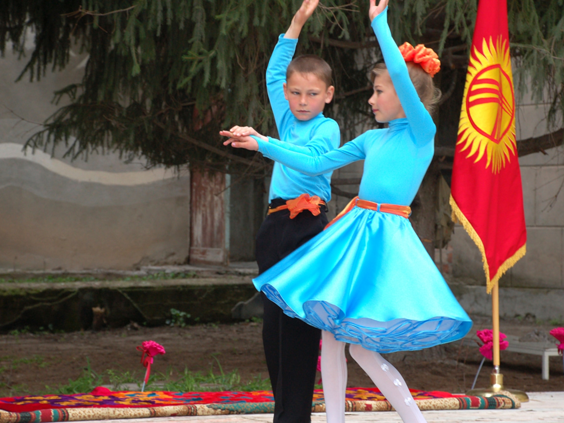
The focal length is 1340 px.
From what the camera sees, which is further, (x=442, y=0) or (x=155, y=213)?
(x=155, y=213)

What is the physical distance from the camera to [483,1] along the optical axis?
6896 mm

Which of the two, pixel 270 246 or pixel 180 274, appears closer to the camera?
pixel 270 246

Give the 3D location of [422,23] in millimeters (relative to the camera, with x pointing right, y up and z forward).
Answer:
(820, 1093, 7816)

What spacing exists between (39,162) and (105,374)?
7383mm

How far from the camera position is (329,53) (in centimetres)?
927

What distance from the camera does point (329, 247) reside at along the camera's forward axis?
420cm

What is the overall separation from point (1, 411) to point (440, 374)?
561cm

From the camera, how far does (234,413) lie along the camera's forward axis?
19.8 feet

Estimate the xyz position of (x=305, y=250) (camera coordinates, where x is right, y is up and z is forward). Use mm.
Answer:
(75, -124, 4308)

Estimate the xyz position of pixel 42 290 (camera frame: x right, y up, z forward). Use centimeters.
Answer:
(-242, -80, 1361)

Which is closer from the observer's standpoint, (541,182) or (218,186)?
(541,182)

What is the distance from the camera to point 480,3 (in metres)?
6.89

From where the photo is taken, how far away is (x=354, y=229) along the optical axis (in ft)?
14.1

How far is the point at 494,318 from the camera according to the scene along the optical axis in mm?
7189

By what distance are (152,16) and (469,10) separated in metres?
1.77

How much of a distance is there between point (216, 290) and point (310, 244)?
10874 millimetres

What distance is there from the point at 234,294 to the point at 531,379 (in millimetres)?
5459

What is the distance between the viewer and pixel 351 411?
640 cm

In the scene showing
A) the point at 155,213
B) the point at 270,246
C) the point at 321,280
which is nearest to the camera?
the point at 321,280

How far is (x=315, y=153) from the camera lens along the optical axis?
4425 millimetres

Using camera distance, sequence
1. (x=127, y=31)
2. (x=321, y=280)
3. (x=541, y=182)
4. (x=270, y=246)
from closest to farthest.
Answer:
(x=321, y=280), (x=270, y=246), (x=127, y=31), (x=541, y=182)

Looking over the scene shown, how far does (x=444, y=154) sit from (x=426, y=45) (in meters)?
0.94
